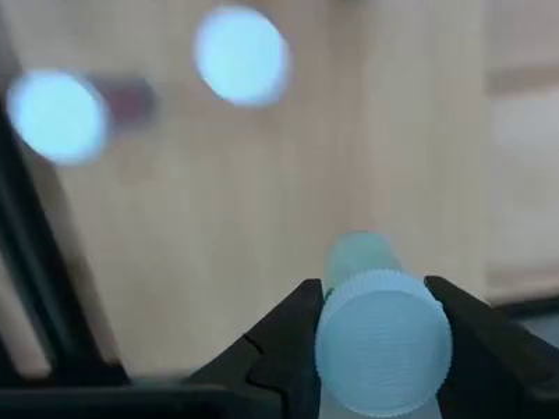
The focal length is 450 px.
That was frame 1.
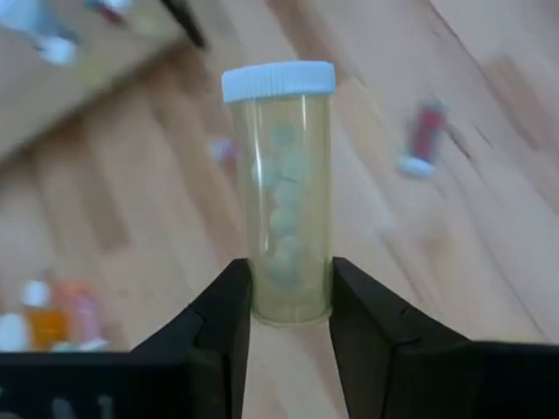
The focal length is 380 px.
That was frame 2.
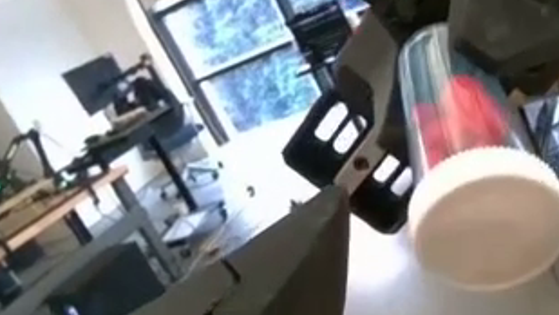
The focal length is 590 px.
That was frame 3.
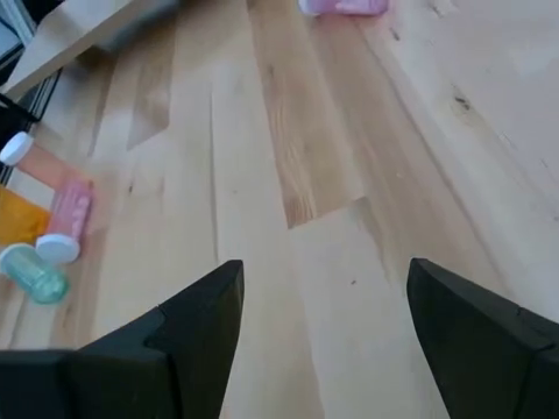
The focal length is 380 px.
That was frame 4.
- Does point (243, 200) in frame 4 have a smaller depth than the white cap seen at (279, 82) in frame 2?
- nope
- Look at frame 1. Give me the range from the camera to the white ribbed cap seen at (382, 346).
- 7.6 cm
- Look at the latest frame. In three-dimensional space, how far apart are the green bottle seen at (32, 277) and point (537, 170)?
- 30.1 cm
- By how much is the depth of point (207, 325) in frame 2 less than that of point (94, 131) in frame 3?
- 426.9 cm
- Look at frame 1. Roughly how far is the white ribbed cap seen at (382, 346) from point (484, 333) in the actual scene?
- 1.7 cm
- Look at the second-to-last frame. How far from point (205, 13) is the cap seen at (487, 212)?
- 523.5 cm
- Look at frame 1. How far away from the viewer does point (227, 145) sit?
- 20.7 cm
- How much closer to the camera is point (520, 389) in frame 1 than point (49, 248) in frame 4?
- 20.7 cm
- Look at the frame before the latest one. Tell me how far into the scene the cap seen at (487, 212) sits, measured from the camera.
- 9.0 cm
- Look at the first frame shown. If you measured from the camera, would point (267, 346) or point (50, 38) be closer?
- point (267, 346)
